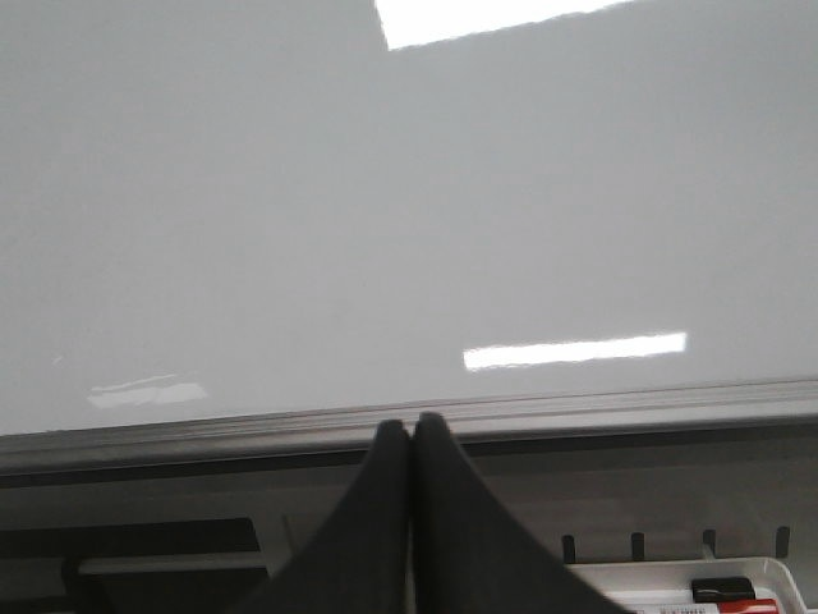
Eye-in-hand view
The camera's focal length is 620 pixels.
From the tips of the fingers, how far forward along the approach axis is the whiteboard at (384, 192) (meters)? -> ~0.237 m
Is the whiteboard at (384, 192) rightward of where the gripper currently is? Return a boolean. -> False
